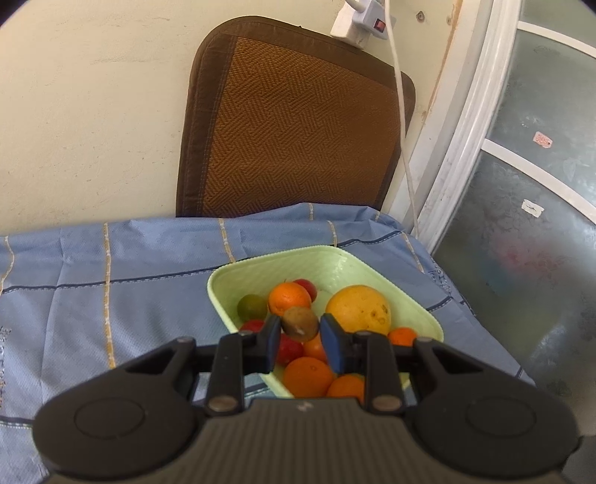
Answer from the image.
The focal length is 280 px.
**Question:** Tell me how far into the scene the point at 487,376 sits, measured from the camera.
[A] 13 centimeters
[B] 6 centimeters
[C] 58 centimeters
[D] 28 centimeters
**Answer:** B

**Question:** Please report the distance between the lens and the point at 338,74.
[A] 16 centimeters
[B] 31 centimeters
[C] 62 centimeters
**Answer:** B

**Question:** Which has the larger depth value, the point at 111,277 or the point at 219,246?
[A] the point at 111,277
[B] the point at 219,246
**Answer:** B

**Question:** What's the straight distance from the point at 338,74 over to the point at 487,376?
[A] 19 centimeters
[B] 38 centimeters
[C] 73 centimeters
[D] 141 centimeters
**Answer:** B

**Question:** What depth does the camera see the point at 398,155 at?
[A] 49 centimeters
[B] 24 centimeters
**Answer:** A

